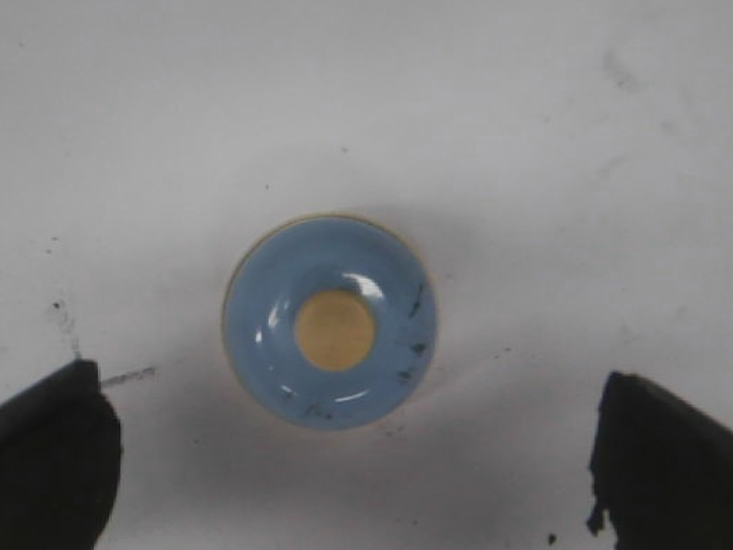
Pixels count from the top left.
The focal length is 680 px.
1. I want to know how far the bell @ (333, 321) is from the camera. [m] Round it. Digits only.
0.17
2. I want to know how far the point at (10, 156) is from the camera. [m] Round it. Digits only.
0.20
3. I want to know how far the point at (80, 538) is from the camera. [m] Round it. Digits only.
0.09
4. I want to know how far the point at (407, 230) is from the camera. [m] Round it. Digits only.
0.21
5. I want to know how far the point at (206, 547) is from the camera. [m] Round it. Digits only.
0.20
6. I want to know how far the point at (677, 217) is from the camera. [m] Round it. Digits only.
0.22
